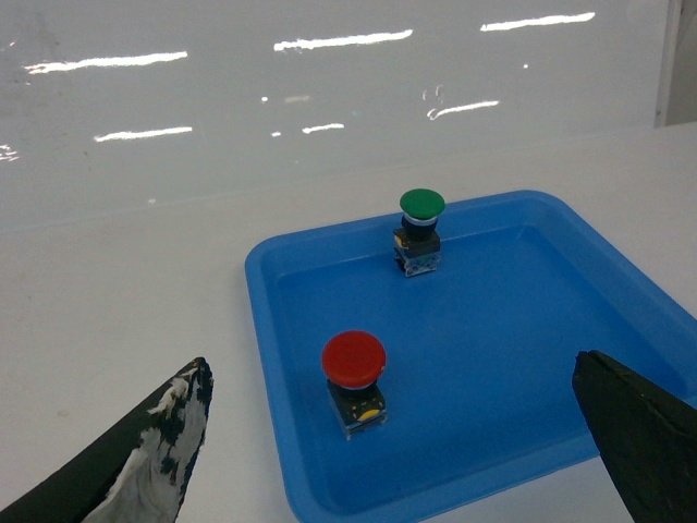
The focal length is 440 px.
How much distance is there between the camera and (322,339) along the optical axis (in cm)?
36.2

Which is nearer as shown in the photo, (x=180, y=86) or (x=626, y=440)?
(x=626, y=440)

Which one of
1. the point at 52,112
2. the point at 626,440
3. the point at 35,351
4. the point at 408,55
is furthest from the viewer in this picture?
the point at 408,55

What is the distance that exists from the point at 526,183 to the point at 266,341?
0.384m

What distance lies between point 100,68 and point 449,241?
0.406 metres

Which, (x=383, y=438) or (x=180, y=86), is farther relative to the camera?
(x=180, y=86)

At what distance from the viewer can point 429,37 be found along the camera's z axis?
1.758ft

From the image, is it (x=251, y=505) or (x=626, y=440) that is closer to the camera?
(x=626, y=440)

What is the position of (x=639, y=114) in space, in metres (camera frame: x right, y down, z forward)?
(0.430, -0.242, 0.667)

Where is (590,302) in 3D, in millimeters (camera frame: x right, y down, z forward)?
(209, 27, 395)

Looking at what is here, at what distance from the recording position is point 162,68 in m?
0.470

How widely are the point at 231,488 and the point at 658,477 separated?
0.264 metres

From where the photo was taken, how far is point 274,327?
336 mm

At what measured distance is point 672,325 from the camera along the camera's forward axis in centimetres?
34.4

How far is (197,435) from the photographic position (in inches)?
3.61

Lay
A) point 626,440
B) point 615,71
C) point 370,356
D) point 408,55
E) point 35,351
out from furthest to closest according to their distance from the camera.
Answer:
point 615,71, point 408,55, point 35,351, point 370,356, point 626,440

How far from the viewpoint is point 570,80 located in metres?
0.612

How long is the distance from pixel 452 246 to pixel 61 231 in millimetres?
420

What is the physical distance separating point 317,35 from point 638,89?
49.1 centimetres

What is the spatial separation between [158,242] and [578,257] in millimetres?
426

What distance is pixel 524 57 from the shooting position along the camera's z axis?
58.0cm

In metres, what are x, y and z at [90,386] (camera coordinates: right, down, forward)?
(-0.207, 0.088, 0.336)

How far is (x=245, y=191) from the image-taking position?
1.750 feet
